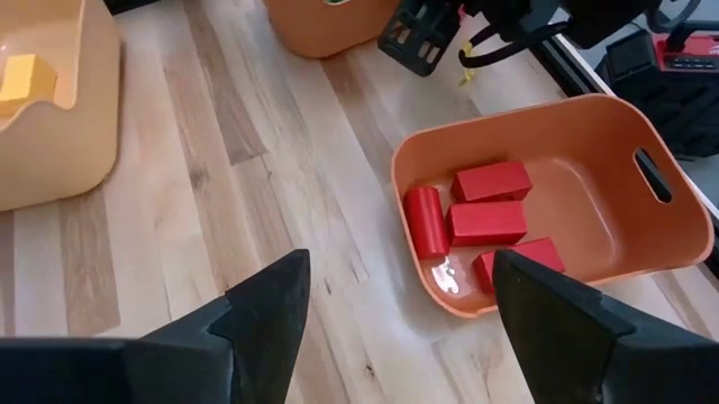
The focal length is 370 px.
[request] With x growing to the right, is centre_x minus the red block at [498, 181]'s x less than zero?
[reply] yes
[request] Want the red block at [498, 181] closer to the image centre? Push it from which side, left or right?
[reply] right
